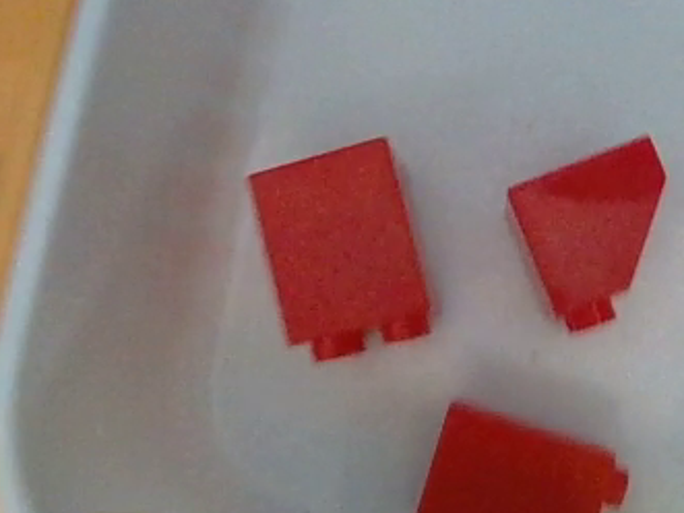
what is distance of the spot at <362, 56> to the camera
Options: 20.7cm | 34.0cm
20.7cm
Estimate how far the spot at <209, 404> lies from the spot at <228, 73> in the physical scene.
Options: 8.2cm | 4.1cm
8.2cm
From this vantage point, how far off is the spot at <147, 303>?
Options: 52.4cm | 18.5cm | 11.0cm | 31.1cm
18.5cm
Distance from the spot at <147, 303> to the spot at <362, 56>?
Options: 3.8cm | 8.1cm | 17.2cm | 36.7cm
8.1cm
